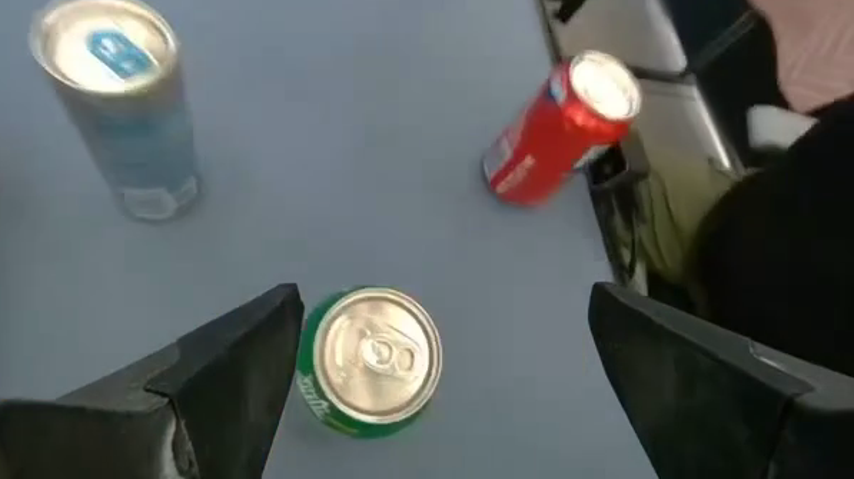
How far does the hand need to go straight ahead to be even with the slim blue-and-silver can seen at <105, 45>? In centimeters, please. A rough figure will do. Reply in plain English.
Counting only the direction the gripper points, the slim blue-and-silver can seen at <105, 45> is ahead of the jaw tips by 11 cm.

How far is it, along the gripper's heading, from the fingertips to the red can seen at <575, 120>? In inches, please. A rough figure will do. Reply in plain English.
Along where the gripper points, the separation between its tips and the red can seen at <575, 120> is 8 in.

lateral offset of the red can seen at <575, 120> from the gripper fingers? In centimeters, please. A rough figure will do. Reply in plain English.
The left/right gap between the gripper fingers and the red can seen at <575, 120> measures 10 cm to the right.

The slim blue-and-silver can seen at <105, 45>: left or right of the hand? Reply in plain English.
The slim blue-and-silver can seen at <105, 45> is positioned to the gripper's left.

